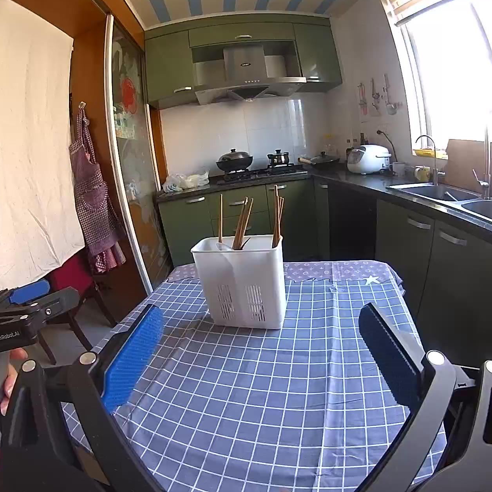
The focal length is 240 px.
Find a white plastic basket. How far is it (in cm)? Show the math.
Pixel: (241, 282)
Endpoints: (201, 285), (284, 281)
Apparent span = √((284 - 201)² + (285 - 281)²) = 83 px
Actual span ≈ 14.0 cm
Distance = focal length · actual span / apparent span = 240 · 14.0 / 83 = 40.5 cm
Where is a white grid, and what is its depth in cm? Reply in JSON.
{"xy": [293, 407], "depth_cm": 25.3}
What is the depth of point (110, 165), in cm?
114.9
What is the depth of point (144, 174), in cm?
163.1
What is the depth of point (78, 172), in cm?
108.0
